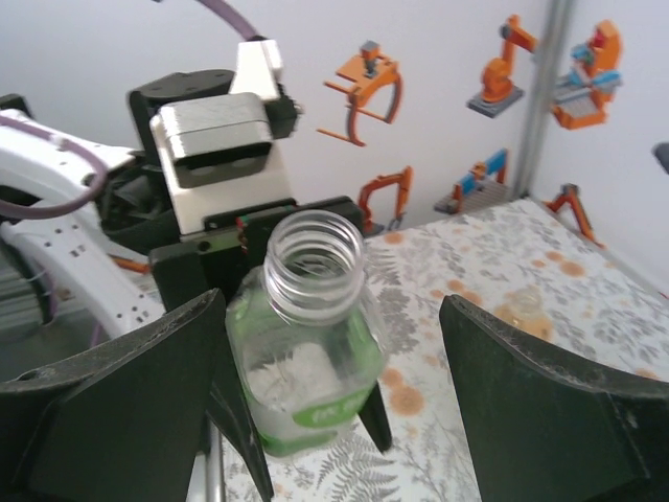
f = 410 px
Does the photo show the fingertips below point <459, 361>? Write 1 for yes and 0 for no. 0
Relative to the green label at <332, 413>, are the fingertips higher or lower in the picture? higher
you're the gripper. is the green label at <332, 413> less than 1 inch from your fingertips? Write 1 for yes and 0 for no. 0
